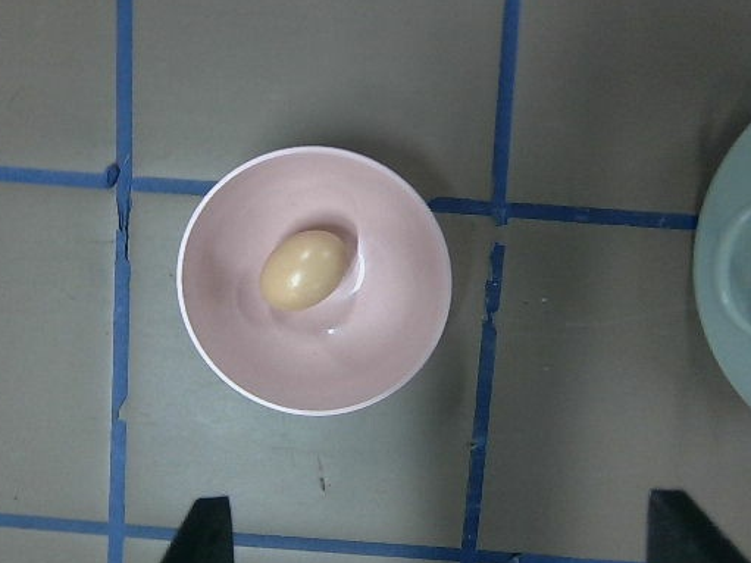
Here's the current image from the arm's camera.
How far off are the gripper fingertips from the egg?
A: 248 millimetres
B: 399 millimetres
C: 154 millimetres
A

